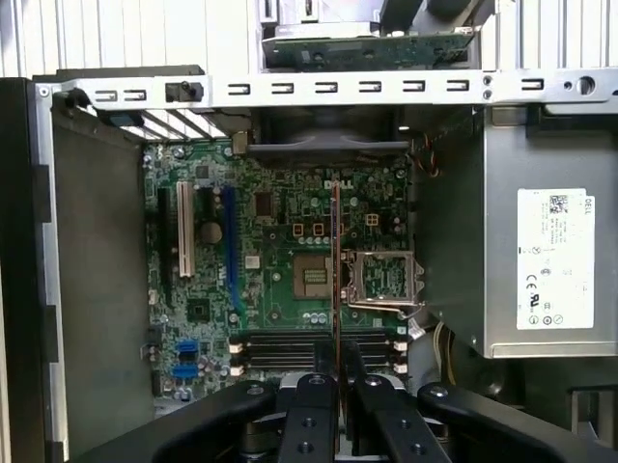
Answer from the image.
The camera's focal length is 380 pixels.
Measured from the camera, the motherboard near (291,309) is 35.8 centimetres away.
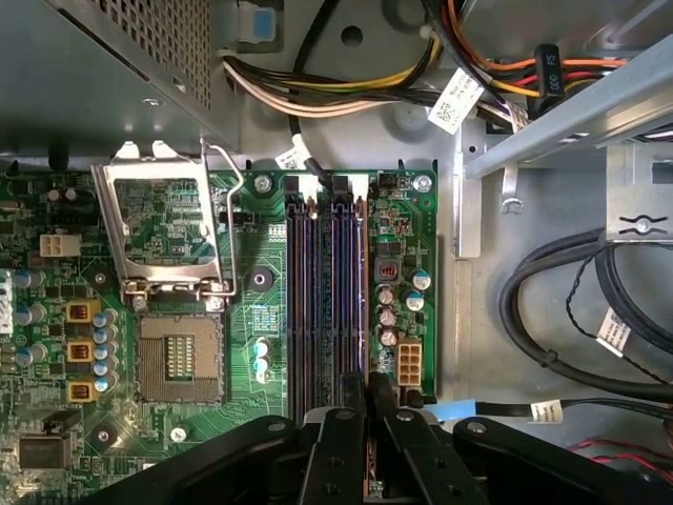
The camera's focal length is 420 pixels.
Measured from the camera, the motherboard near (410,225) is 18.8 centimetres away.
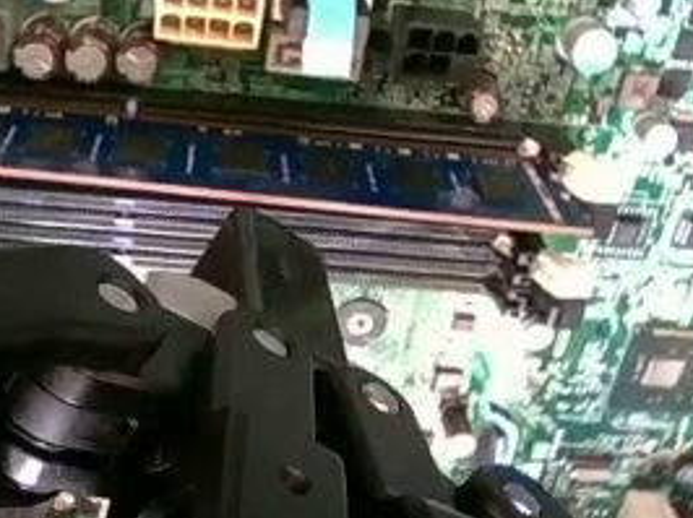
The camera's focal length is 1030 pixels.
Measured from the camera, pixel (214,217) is 20.1 centimetres away.
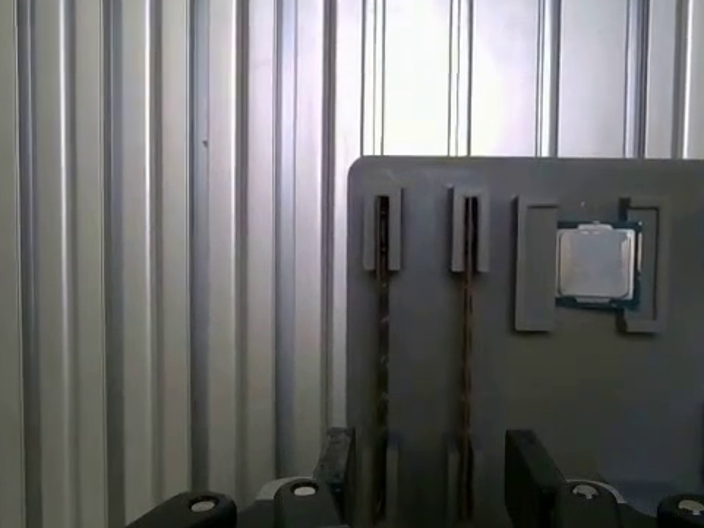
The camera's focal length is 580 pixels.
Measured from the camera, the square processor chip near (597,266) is 23.9 centimetres away.
